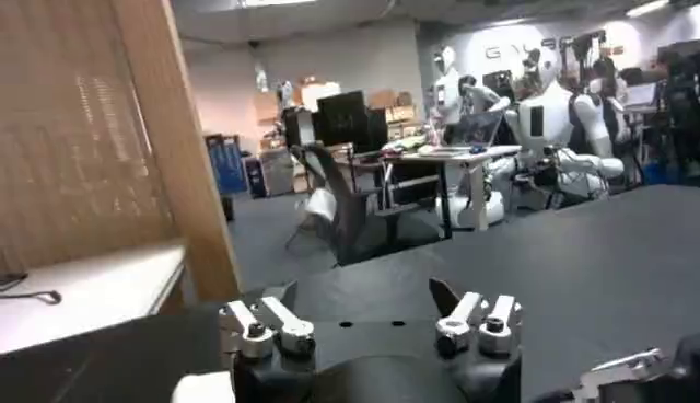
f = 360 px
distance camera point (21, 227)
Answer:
Roughly 119.9 centimeters.
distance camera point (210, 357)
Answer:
Roughly 46.4 centimeters.
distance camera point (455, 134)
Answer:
Roughly 222.4 centimeters.
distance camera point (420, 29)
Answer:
Roughly 511.9 centimeters.
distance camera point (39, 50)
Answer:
Roughly 113.7 centimeters.
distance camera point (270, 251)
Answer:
Roughly 344.8 centimeters.
